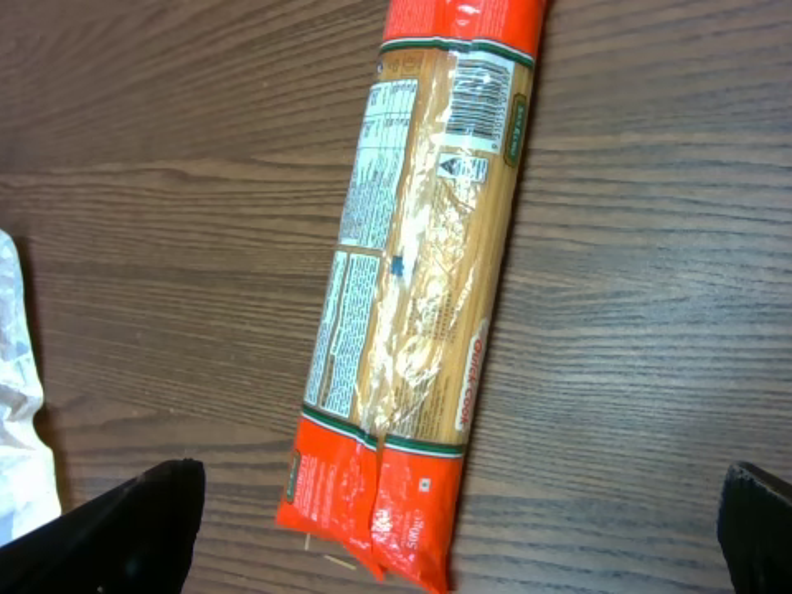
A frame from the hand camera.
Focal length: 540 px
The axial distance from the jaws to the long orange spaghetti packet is 0.147 meters.
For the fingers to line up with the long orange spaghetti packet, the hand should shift 0.017 meters left.
